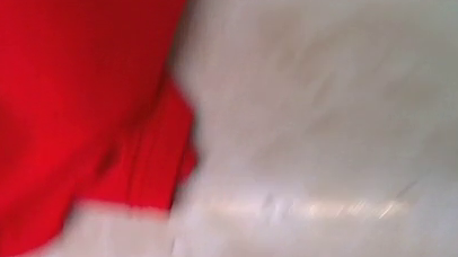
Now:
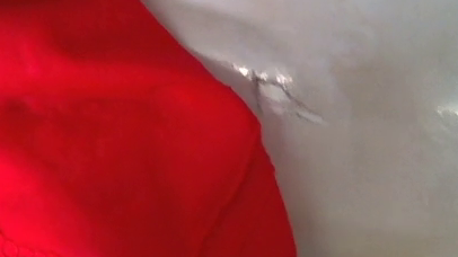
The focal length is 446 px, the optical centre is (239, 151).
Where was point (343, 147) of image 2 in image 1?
[311, 229]
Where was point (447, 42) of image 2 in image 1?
[348, 171]
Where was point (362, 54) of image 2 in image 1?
[311, 183]
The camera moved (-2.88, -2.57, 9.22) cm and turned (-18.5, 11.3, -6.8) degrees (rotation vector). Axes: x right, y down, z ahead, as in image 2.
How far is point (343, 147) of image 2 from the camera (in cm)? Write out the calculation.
Same point in image 1: (311, 229)
Lens distortion: small
Corrected for the turn = (311, 229) rotated by (18.5, -11.3, 6.8) degrees = (221, 86)
Disparity in x = 221 - 343 = -122 px
Pixels from centre = 221 - 239 = -18 px
Depth = (focal length * move right - pixels from centre * move ahead) / disparity = (446 * (-2.88) - (-18) * 9.22) / (-122) = (-1284.48 - (-165.96)) / (-122) = -1118.52 / (-122) = 9.2 cm
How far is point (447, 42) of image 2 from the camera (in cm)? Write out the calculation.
Same point in image 1: (348, 171)
Lens distortion: small
Corrected for the turn = (348, 171) rotated by (18.5, -11.3, 6.8) degrees = (265, 33)
Disparity in x = 265 - 447 = -182 px
Pixels from centre = 265 - 239 = 26 px
Depth = (focal length * move right - pixels from centre * move ahead) / disparity = (446 * (-2.88) - 26 * 9.22) / (-182) = (-1284.48 - 239.72) / (-182) = -1524.2 / (-182) = 8.4 cm
